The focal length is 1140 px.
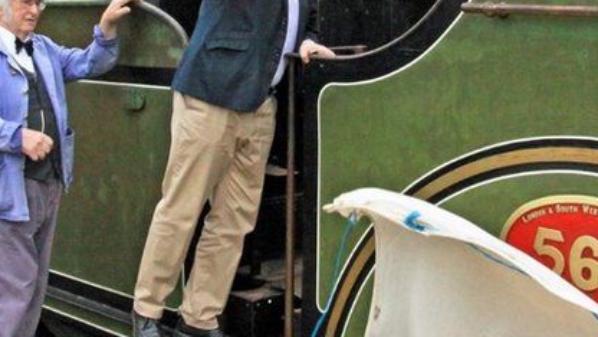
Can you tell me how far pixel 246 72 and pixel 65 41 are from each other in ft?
4.57

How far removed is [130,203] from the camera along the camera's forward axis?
4.72m

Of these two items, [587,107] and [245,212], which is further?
[245,212]

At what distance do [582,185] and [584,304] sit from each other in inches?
15.9

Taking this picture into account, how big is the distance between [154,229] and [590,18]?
6.28 feet

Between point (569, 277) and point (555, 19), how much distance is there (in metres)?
0.69

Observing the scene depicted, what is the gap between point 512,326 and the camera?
3039mm

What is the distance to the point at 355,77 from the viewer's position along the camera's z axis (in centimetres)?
362

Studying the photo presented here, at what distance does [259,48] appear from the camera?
3959 millimetres

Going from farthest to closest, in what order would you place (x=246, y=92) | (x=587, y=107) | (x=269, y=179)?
(x=269, y=179), (x=246, y=92), (x=587, y=107)

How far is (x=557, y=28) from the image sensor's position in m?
3.05

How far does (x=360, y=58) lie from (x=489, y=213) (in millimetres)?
677

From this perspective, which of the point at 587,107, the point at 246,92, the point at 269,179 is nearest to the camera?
the point at 587,107

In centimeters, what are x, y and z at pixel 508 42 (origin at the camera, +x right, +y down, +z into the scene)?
(58, -35, 316)

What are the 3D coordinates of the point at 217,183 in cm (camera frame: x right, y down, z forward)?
(-30, 5, 422)

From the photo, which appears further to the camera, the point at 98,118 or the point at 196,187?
the point at 98,118

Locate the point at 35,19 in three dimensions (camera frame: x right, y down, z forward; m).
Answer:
(-1.02, -0.57, 4.39)

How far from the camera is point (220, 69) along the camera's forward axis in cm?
398

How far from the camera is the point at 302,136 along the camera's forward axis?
4.24m

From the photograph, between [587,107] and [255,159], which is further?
[255,159]

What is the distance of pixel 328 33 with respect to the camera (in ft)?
16.1

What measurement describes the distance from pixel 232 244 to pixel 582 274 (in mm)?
1538

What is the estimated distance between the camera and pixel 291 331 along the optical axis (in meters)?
4.10
